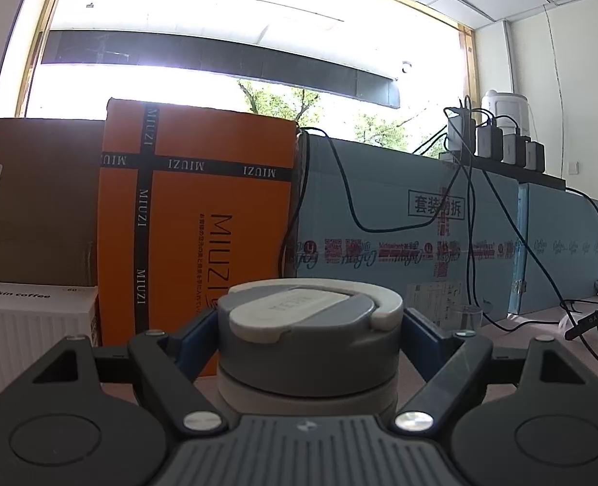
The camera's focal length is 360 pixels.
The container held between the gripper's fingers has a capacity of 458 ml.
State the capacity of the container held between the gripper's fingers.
458 ml
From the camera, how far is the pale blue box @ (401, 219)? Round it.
Maybe 47 cm.
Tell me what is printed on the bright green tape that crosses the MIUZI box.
The tape crossing the MIUZI box is black rather than bright green, and it has MIUZI printed on it.
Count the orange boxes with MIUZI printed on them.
There is one orange MIUZI box.
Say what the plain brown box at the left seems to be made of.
Cardboard
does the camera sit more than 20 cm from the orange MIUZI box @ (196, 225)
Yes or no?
Yes
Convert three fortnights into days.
42 days
